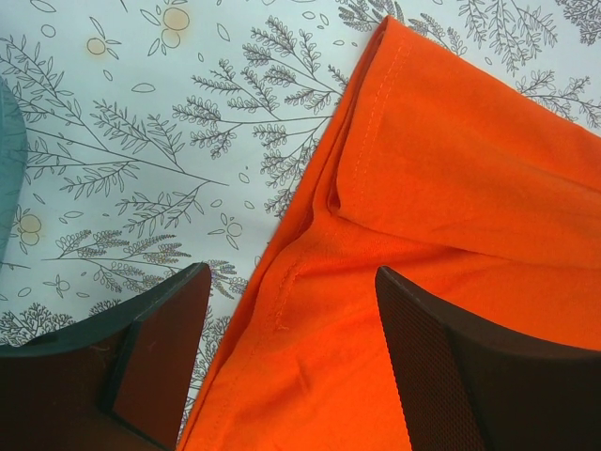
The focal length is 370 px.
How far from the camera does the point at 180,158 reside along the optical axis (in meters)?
0.198

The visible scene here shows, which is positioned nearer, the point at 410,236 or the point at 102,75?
the point at 102,75

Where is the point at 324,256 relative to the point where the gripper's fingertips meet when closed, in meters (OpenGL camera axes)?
(0.020, 0.002, -0.066)

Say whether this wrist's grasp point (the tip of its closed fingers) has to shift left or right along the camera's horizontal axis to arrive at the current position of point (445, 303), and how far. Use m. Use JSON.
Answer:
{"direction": "right", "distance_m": 0.044}

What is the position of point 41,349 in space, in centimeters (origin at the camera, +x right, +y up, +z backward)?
(-4.3, -2.1, -6.2)

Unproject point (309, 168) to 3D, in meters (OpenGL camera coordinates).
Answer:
(0.009, 0.034, -0.208)

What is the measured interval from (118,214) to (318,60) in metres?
0.137

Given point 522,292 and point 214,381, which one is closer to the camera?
point 214,381

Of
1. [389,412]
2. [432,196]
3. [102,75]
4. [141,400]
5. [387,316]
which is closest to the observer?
[141,400]

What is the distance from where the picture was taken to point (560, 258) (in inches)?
9.24

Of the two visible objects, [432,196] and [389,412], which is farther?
[389,412]

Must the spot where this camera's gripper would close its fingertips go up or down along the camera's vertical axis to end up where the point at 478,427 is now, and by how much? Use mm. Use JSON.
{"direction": "down", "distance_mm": 19}

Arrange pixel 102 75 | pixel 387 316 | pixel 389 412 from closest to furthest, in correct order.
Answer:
pixel 387 316 < pixel 102 75 < pixel 389 412

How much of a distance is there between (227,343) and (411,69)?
7.35 inches

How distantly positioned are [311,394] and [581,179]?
21.8cm

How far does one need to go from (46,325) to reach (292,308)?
0.136 metres

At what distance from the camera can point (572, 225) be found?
22.8cm

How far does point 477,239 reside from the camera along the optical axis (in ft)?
0.733

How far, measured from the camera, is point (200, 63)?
0.192 metres

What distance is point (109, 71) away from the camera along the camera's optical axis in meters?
0.186

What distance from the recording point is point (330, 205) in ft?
0.688

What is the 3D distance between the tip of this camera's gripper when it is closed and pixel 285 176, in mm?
76

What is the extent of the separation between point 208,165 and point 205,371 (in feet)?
0.395

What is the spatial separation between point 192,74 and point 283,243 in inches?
4.07

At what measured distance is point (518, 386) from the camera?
0.175 ft

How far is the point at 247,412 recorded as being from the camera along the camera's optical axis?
0.222 m

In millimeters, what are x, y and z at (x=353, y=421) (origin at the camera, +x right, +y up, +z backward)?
(39, -124, -236)
